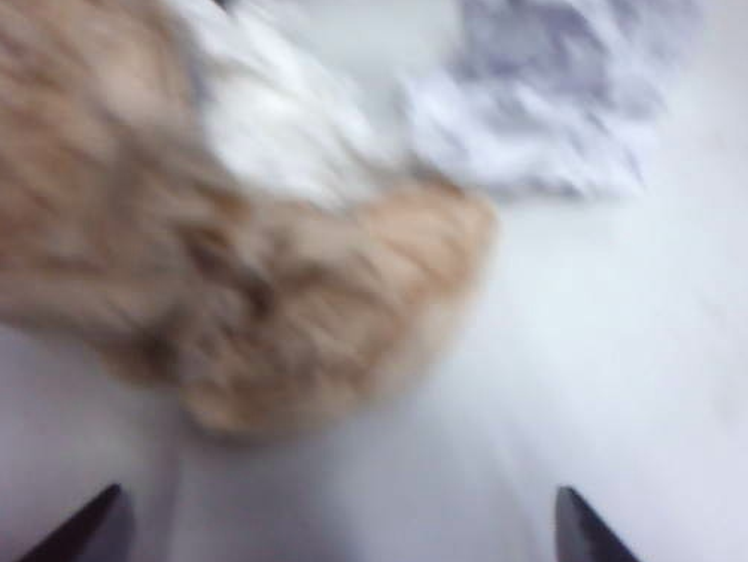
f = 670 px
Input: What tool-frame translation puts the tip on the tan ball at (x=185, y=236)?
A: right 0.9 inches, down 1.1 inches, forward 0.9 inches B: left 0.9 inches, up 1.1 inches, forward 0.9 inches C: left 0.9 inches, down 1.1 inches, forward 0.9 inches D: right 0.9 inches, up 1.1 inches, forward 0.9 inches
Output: B: left 0.9 inches, up 1.1 inches, forward 0.9 inches
